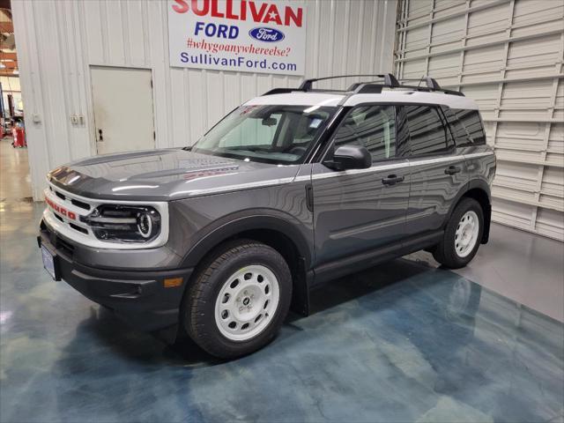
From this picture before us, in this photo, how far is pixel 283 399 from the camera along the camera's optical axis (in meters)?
2.19

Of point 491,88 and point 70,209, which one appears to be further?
point 491,88

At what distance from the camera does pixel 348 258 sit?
3.05 meters

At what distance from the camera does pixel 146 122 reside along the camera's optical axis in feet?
23.7

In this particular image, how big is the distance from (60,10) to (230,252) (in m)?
6.07

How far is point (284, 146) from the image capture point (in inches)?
114

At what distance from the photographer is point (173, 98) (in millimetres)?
7270

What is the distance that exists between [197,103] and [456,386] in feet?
21.2

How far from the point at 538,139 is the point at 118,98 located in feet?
22.3

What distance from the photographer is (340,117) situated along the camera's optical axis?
2863 millimetres

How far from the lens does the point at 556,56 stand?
18.5ft

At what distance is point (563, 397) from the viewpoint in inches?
90.8

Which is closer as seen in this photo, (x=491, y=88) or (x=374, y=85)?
(x=374, y=85)

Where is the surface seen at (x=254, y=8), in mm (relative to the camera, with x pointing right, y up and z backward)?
(-520, 3808, -7500)

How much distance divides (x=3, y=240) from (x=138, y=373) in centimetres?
348

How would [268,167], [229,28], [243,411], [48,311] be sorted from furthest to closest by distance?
[229,28] > [48,311] > [268,167] > [243,411]

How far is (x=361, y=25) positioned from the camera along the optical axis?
28.0 feet

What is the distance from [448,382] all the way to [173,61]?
261 inches

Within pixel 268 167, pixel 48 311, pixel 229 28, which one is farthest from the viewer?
pixel 229 28

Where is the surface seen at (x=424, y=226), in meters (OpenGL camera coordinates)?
(1.29, -0.13, -3.63)

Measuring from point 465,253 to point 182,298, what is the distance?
3.21m

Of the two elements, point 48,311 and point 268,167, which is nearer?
point 268,167

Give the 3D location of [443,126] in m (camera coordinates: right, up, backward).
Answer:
(1.50, 0.79, -3.72)
